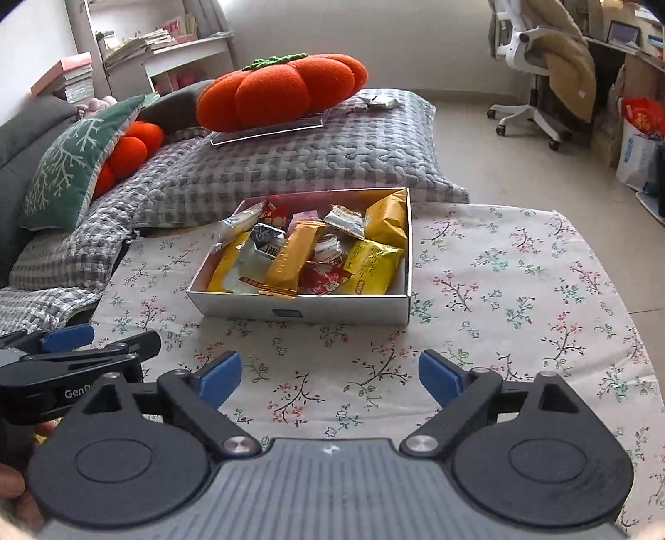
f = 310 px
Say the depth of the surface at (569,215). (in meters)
Roughly 0.874m from the viewpoint.

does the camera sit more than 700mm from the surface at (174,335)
no

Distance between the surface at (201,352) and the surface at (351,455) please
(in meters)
Roughly 0.317m.

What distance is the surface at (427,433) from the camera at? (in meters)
I'd estimate 0.060m.

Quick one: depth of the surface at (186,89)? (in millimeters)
Maybe 705mm.

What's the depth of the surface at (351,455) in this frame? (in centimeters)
5.4cm from the camera.

